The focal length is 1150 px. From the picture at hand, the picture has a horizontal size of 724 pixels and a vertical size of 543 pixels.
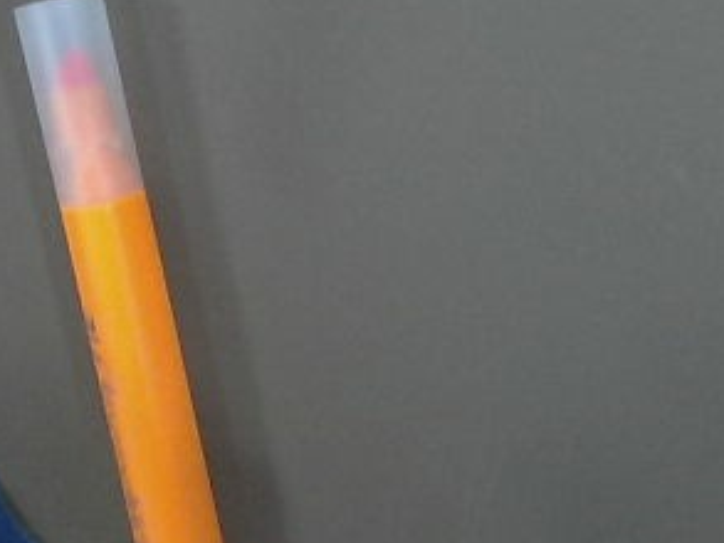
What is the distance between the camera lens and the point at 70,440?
0.216m

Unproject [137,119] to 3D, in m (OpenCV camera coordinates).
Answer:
(-0.040, -0.027, 0.202)

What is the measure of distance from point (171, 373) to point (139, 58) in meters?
0.057

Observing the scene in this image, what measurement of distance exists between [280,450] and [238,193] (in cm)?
5.0

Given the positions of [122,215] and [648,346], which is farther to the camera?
[648,346]

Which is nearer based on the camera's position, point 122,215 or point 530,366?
point 122,215

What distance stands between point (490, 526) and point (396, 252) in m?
0.056

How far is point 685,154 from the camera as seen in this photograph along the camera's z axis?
212 millimetres

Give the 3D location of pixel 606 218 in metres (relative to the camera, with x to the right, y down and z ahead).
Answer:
(0.044, -0.010, 0.214)

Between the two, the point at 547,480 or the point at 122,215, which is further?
the point at 547,480

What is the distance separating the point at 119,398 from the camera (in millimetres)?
202

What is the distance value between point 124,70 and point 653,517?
0.130 metres

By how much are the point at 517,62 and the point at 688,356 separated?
6.4 cm

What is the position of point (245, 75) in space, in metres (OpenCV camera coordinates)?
(-0.021, -0.035, 0.202)

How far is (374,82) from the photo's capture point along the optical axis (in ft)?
0.670

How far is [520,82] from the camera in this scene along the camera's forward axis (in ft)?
0.677

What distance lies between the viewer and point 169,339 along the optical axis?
20.4 cm

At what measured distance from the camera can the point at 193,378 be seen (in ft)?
0.705

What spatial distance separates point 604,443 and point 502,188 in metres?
0.052

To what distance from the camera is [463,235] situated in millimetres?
212

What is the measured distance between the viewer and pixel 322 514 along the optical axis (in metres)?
0.223
